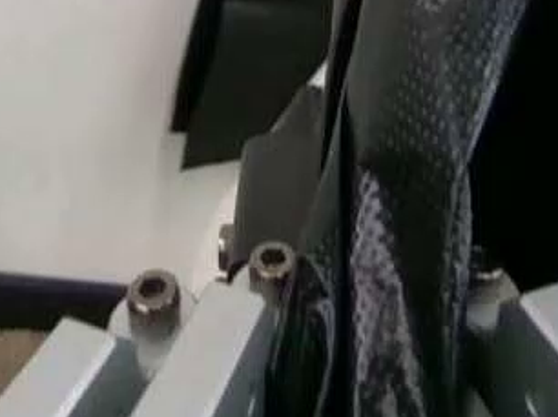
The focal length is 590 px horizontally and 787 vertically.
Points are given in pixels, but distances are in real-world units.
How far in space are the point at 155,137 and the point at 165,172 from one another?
0.104 ft

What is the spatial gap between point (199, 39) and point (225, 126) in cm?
5.8

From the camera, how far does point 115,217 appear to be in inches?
20.63

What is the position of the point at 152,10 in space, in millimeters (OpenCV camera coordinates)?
(-91, -108, 422)

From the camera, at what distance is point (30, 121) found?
446 mm

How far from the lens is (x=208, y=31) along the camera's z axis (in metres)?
0.409

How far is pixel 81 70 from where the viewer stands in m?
0.434

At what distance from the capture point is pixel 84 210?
509mm

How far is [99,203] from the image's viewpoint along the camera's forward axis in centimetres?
51.0

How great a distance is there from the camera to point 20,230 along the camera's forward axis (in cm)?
50.2

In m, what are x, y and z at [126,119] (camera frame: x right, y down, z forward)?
(-0.120, -0.053, 0.469)

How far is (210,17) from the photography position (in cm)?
40.8

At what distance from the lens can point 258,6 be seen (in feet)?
1.326

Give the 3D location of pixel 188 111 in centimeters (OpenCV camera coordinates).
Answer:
(-6.7, -5.4, 44.1)
